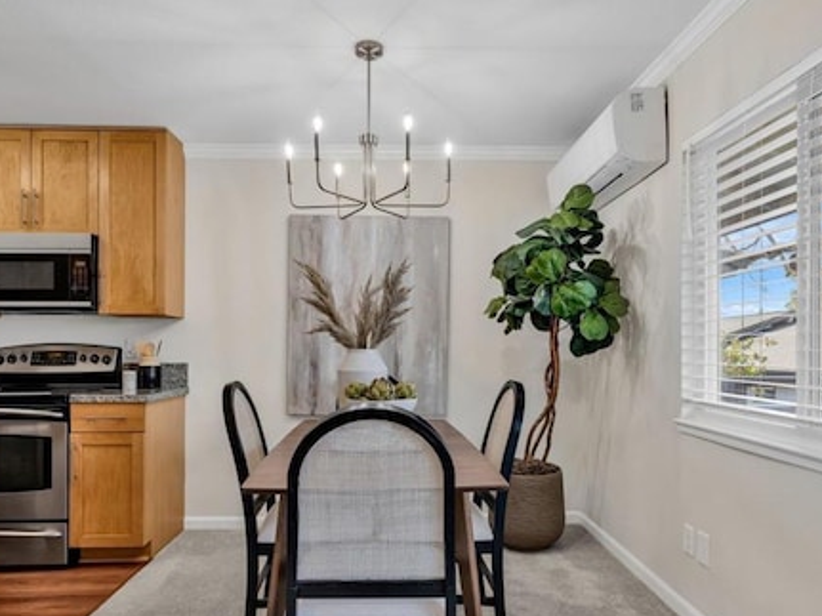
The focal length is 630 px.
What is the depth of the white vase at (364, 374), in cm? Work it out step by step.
Edge pixels: (346, 349), (346, 407)
Physical size ≈ 25.6 cm
Size in the image = 407 − 349 = 58 px
Distance from the camera = focal length × physical size / size in the image = 630 × 25.6 / 58 = 278.1 cm
